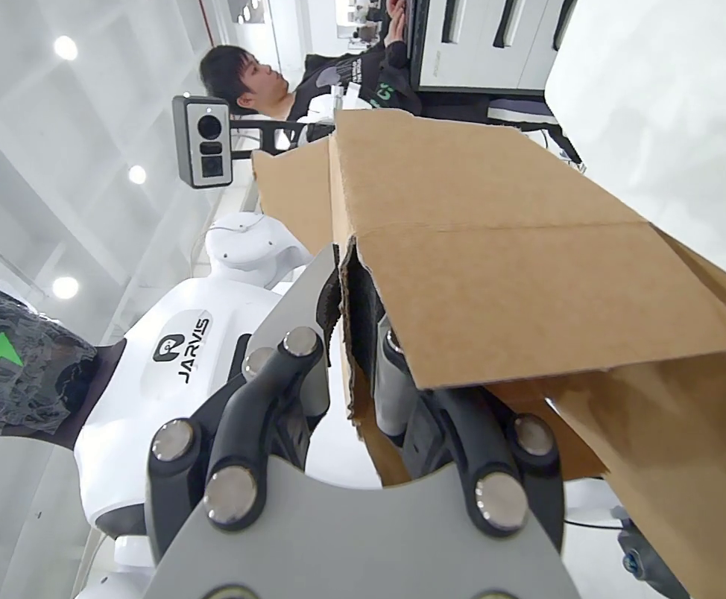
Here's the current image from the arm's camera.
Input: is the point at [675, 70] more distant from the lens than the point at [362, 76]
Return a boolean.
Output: False
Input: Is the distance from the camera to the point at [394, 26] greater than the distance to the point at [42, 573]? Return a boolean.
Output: False
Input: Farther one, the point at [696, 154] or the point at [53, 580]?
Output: The point at [53, 580].
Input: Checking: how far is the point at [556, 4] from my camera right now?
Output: 68.7cm.
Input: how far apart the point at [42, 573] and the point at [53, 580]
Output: 17.5cm.
